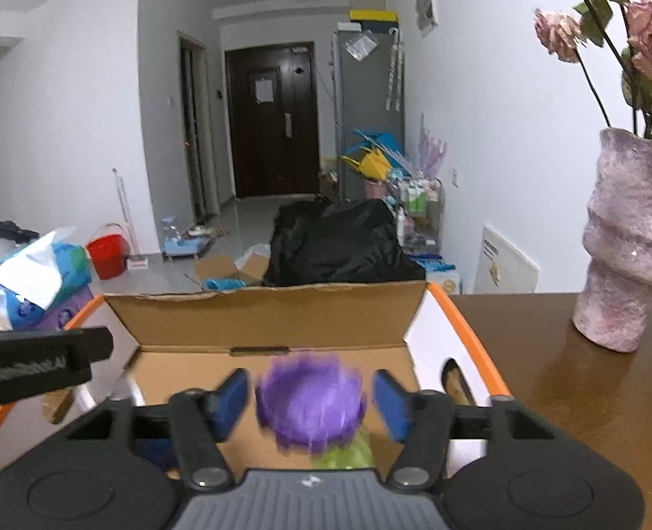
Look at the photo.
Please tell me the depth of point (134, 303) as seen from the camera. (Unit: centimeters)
29.7cm
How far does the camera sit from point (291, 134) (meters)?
4.234m
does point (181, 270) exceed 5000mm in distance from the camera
No
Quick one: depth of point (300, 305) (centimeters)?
30.3cm
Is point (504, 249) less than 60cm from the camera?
No
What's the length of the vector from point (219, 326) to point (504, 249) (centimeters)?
105.8cm
